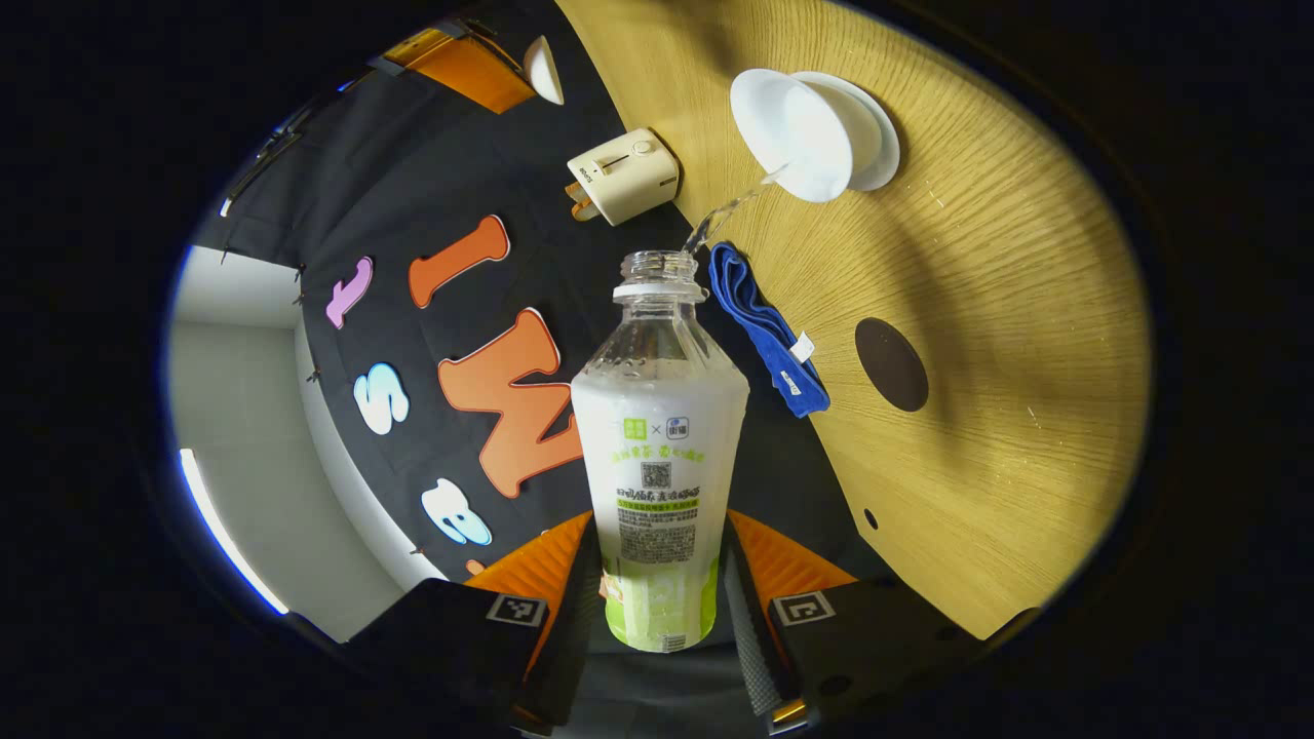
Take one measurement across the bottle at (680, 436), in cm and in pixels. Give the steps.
Real size ≈ 4.8 cm
Edges: (583, 451), (741, 427)
Size in pixels = √((741 - 583)² + (451 - 427)²) = 160 px
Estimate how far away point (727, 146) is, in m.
0.26
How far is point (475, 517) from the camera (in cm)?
67.6
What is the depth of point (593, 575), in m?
0.10
